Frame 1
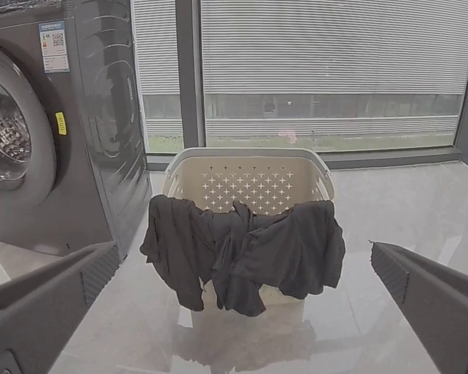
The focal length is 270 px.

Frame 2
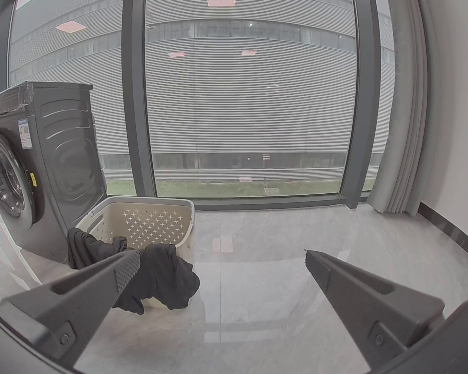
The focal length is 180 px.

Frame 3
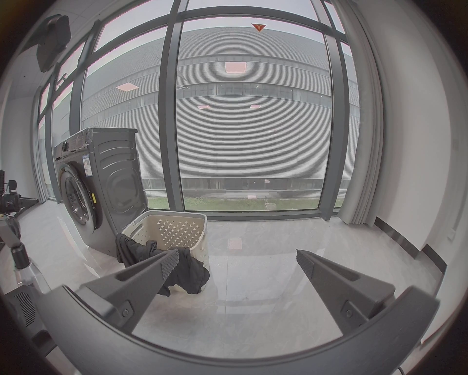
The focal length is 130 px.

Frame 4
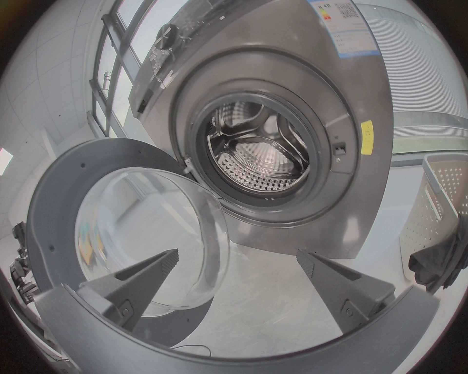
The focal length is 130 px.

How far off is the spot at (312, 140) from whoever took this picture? Around 6.9 inches.
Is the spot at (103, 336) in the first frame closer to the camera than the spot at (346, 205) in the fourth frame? No.
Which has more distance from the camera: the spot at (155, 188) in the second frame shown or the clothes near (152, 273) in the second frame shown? The spot at (155, 188) in the second frame shown.
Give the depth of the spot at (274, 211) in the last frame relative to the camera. Around 13.0 inches.
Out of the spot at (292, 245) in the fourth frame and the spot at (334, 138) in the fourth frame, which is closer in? The spot at (334, 138) in the fourth frame.
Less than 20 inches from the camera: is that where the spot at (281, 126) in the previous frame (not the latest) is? No.
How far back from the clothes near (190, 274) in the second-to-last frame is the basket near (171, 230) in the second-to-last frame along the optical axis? Around 10.6 inches.
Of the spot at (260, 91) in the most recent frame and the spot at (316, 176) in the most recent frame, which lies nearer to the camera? The spot at (260, 91) in the most recent frame.
